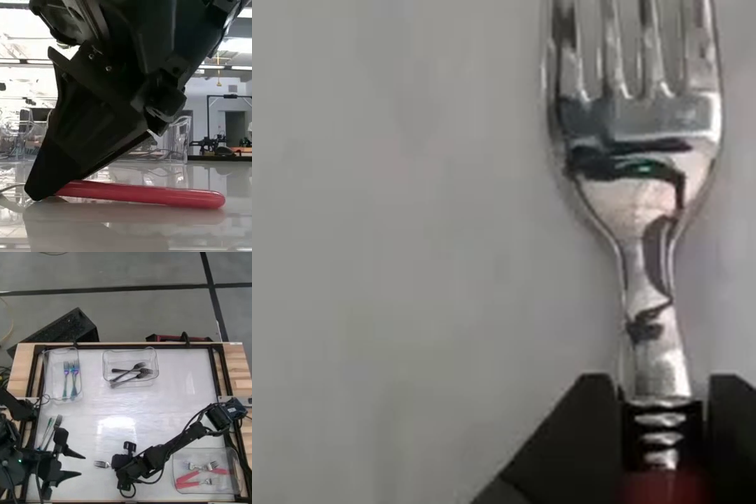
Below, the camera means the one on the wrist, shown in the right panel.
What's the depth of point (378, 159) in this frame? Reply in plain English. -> The depth is 125 mm.
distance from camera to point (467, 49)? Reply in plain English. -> It's about 128 mm away.
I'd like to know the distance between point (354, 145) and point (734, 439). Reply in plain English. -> I get 73 mm.
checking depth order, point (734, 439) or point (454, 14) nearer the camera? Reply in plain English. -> Point (734, 439) sits closer.
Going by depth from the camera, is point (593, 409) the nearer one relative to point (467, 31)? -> yes
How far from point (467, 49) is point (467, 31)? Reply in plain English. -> Approximately 3 mm.
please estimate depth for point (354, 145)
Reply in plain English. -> Around 126 mm.
